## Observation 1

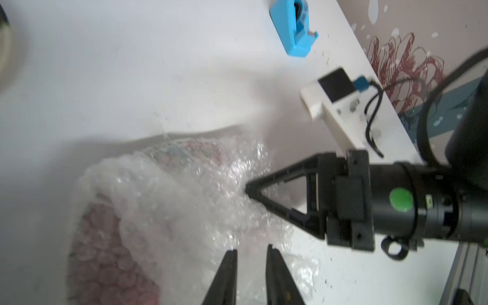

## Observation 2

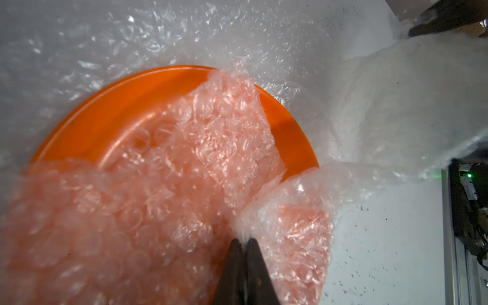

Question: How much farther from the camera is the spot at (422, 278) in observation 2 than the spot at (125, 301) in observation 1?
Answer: 1.8 inches

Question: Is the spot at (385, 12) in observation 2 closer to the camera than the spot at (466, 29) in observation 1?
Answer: yes

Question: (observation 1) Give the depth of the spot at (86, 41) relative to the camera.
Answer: 7.3 inches

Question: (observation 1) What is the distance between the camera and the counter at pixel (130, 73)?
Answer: 7.6 inches

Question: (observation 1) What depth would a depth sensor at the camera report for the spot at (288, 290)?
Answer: 2.7 inches

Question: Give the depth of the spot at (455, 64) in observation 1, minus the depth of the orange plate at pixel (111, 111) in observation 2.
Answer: 13.2 inches

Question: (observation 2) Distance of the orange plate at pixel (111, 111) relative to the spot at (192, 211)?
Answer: 2.6 inches

